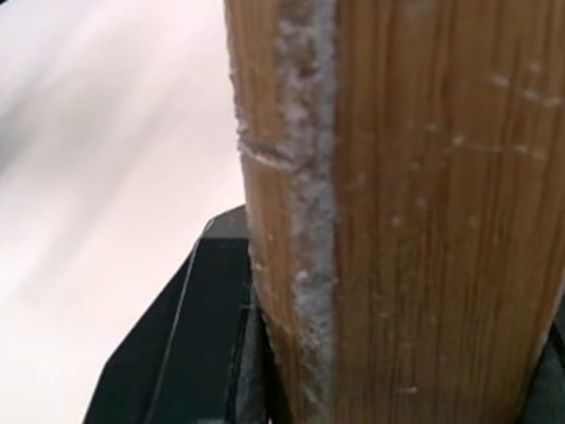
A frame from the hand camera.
Give the depth of the surface at (376, 406) relative to the camera.
a. 2.6 inches b. 1.5 inches
a
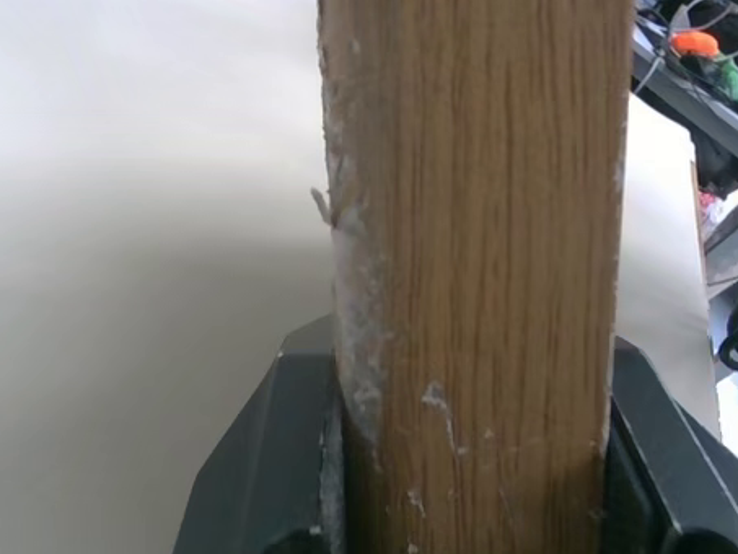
Give the depth of the surface at (109, 149) relative to the camera.
a. 7.0 inches b. 28.1 inches c. 3.5 inches d. 14.0 inches
a
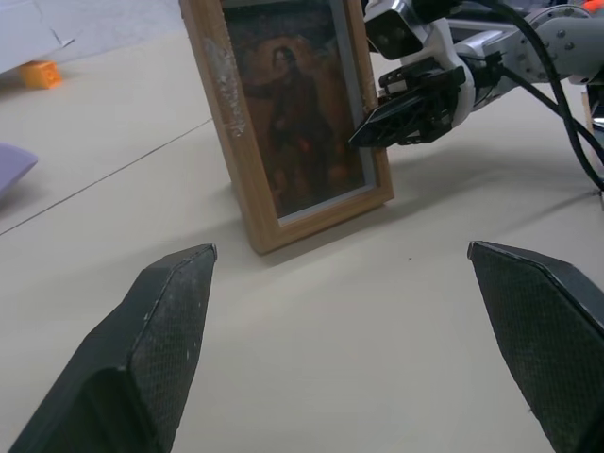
Give the depth of the surface at (474, 101) relative to the camera.
a. 11.0 inches b. 6.5 inches
a
